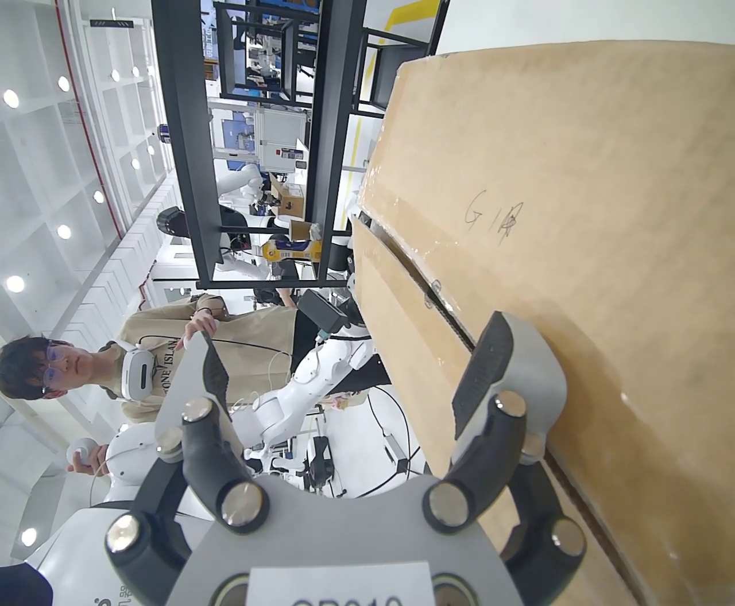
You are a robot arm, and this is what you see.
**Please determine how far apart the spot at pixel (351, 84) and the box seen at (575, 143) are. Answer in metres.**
0.63 m

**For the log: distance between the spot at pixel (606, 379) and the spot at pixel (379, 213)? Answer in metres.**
0.19 m

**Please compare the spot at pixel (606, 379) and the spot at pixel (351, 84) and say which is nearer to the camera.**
The spot at pixel (606, 379)

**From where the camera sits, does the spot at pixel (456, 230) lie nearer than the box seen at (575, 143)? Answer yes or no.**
No

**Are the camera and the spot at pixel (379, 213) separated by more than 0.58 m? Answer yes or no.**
No

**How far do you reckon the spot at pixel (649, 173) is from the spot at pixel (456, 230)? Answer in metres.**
0.08 m

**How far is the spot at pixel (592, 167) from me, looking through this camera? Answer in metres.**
0.08 m

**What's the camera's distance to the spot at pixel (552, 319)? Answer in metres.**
0.10 m

